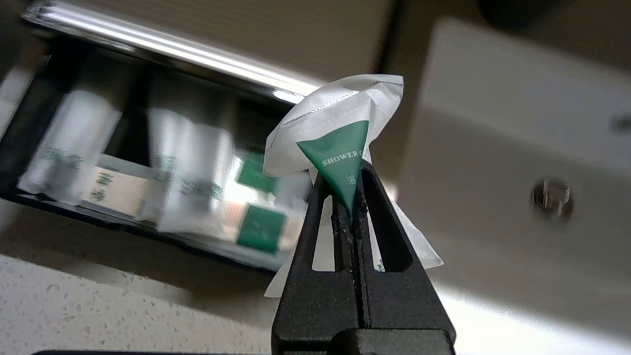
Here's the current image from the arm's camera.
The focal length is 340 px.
Estimate the distance between the camera and the tray located at column 12, row 149. [cm] 20.5 cm.
camera to pixel column 215, row 15 distance pls
[cm] 20.3 cm.
I'm wondering how far the tray located at column 12, row 149 is from pixel column 182, row 103. [cm] 10.3 cm.
